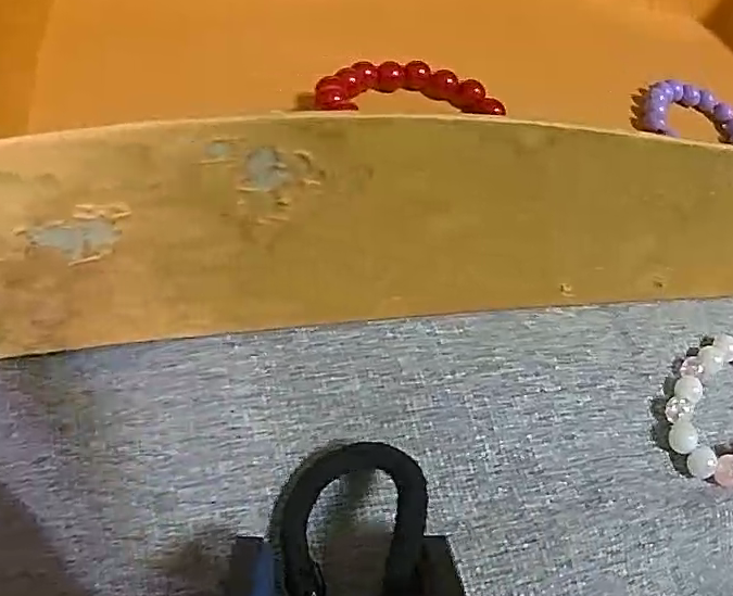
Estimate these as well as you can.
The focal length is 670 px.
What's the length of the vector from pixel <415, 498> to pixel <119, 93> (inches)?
6.0 in.
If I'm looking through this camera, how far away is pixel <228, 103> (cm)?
19.6 cm.
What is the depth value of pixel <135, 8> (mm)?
228 mm.
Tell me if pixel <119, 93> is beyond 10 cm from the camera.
Yep.
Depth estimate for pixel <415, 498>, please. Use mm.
128 mm.
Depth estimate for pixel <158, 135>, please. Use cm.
9.9 cm.
